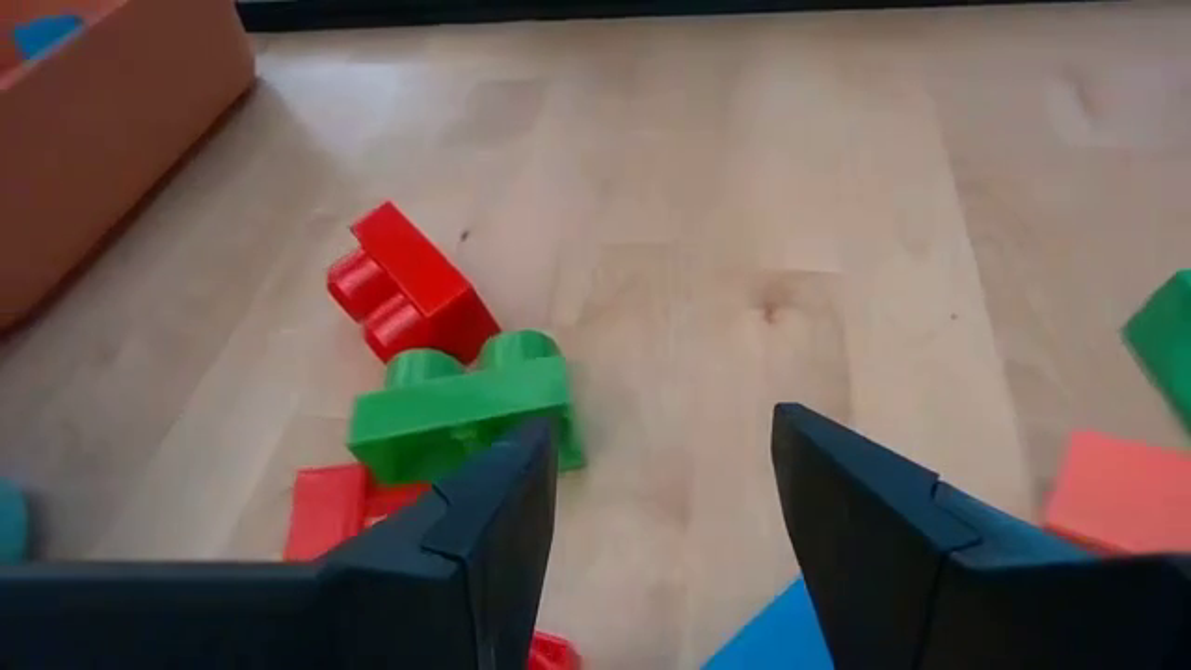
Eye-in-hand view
Q: Which way would a fan aimed from the green block at (440, 412) at the blue block at (778, 639) push the air, left or right as seen by the camera?
A: Right.
Q: If the blue block at (778, 639) were slid straight toward the red block at (399, 287), would it move right or left across the image?
A: Left.
Q: If the red block at (399, 287) were perfectly sharp in this shot, would any blur on the orange block at (1119, 510) come from it being in front of the focus or behind the focus?
A: In front of the focus.
Q: If the red block at (399, 287) were pushed a little toward the right edge of the frame, would it get farther from the centre?
A: No.
Q: If you covered the half of the photo that doesn't show the orange block at (1119, 510), which half would stay visible, right or left?
A: Right.
Q: Turn the photo upside down with a half-turn. Is the green block at (440, 412) then to the left or right of the orange block at (1119, 510)?
A: Right.
